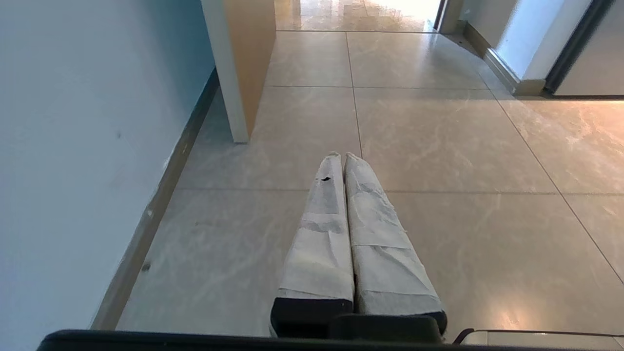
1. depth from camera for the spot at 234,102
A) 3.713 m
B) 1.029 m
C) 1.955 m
B
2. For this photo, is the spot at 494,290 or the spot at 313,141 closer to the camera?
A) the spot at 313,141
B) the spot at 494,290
B
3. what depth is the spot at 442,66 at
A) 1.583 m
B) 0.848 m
A
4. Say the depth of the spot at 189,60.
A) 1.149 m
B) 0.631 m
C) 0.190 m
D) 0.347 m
A
